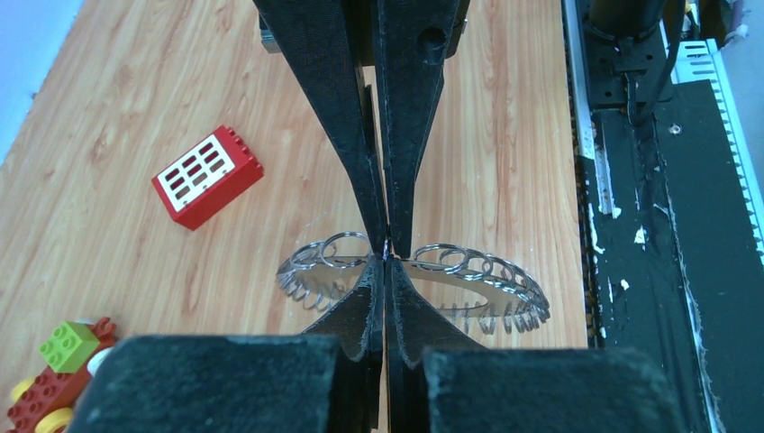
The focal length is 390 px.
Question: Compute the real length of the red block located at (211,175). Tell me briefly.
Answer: Approximately 3.9 in.

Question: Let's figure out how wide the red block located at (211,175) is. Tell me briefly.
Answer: The red block located at (211,175): about 2.7 in.

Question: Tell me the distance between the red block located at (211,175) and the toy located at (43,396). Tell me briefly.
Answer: About 9.6 in, straight-line.

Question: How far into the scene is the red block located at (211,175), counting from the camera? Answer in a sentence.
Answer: It's roughly 15.4 in from the lens.

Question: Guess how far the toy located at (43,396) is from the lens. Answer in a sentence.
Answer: Its depth is about 13.5 in.

